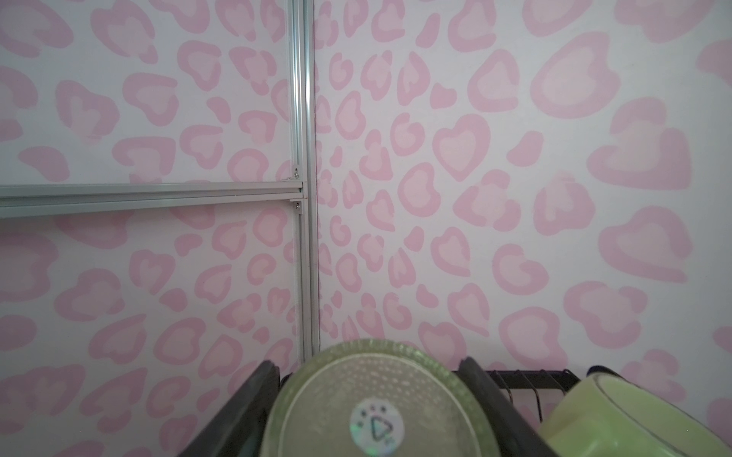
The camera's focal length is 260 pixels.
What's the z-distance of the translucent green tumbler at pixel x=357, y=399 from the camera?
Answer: Around 6.8 cm.
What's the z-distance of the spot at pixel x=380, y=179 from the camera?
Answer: Around 41.6 cm.
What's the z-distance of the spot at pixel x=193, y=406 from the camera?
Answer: Around 43.4 cm.
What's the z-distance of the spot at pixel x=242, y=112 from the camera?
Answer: Around 42.5 cm.
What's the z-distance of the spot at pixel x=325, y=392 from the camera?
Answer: Around 7.0 cm.
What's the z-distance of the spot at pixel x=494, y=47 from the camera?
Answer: Around 29.4 cm.
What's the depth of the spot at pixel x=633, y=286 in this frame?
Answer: Around 24.1 cm.
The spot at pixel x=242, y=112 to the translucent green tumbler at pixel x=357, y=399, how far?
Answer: Around 46.7 cm.
